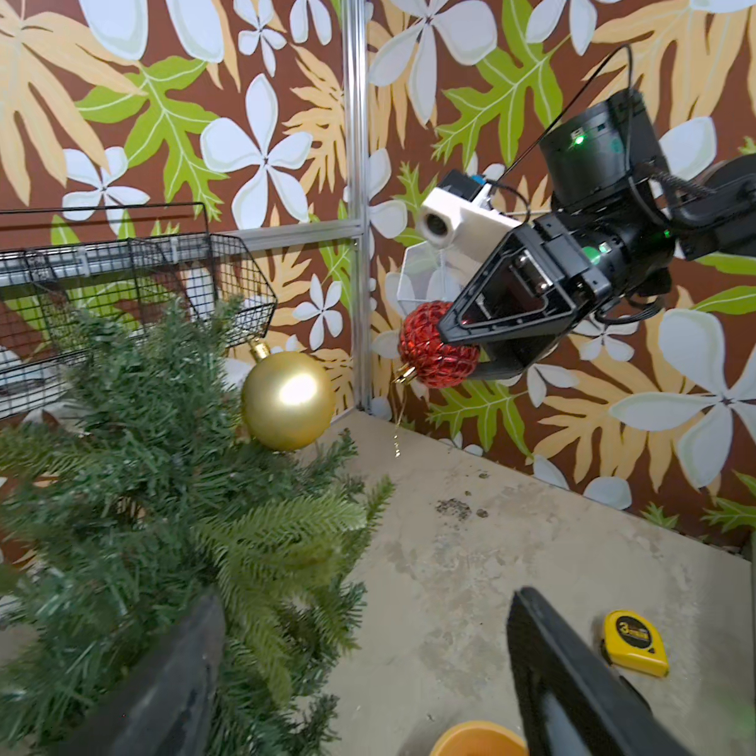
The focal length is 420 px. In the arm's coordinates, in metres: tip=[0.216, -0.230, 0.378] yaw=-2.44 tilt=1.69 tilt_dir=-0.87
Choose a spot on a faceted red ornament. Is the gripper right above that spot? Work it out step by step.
Faceted red ornament: pixel (428, 349)
Going straight down, the gripper lands: below the image
Gap right in the image ≈ 0.038 m
Gap up in the image ≈ 0.188 m
Image right, in the arm's axes = (cos(yaw), sin(yaw)) = (cos(-2.44), sin(-2.44)) = (-0.764, -0.645)
Image up, in the arm's axes = (-sin(yaw), cos(yaw)) = (0.645, -0.764)
Move = gap right × image right + gap up × image up = 0.038 × (-0.764, -0.645) + 0.188 × (0.645, -0.764) = (0.092, -0.168) m
Goal = tip + move = (0.216, -0.230) + (0.092, -0.168) = (0.308, -0.398) m
Distance to move = √(0.092² + (-0.168)²) = 0.192 m
Lined up (within 0.02 m)? 0.192 ≥ 0.02, so no
